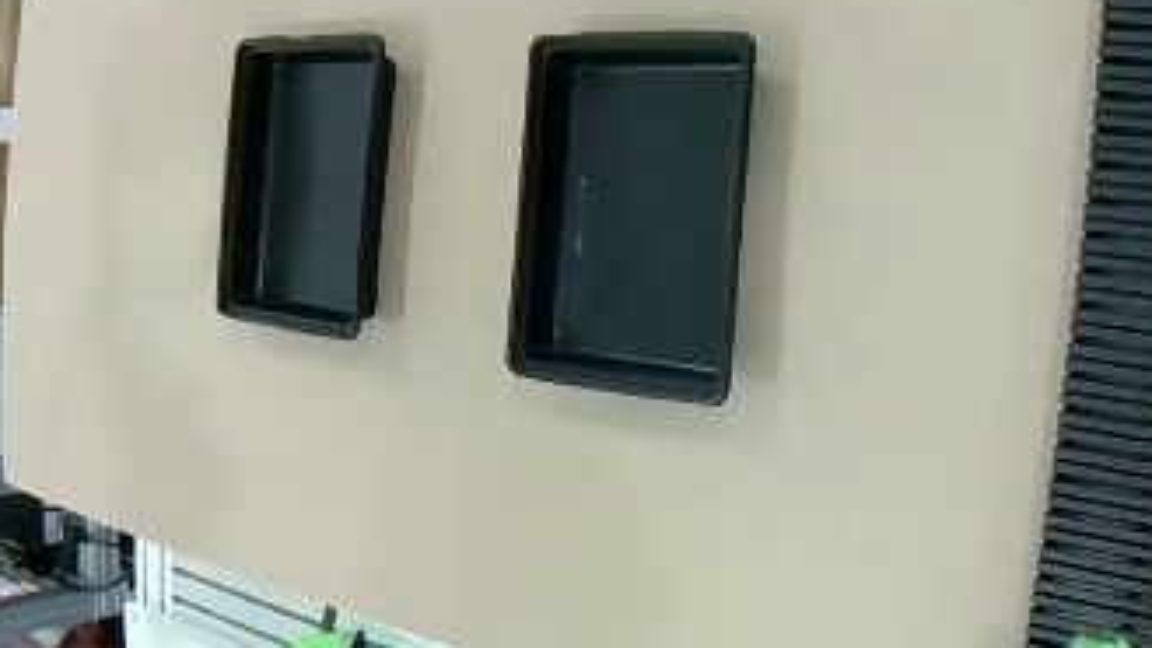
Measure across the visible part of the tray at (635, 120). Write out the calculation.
True size ~ 18.9 cm
Opposite edges: (617, 389), (644, 33)
Size in pixels = sqrt((644 - 617)**2 + (389 - 33)**2) = 357 px
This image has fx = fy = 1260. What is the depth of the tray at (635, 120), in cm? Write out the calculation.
Depth = focal length * true size / size in pixels = 1260 * 18.9 / 357 = 66.7 cm
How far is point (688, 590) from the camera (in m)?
0.68
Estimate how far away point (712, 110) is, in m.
0.66
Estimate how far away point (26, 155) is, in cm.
100.2
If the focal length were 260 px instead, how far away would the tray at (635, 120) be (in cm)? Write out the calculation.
Depth = focal length * true size / size in pixels = 260 * 18.9 / 357 = 13.8 cm
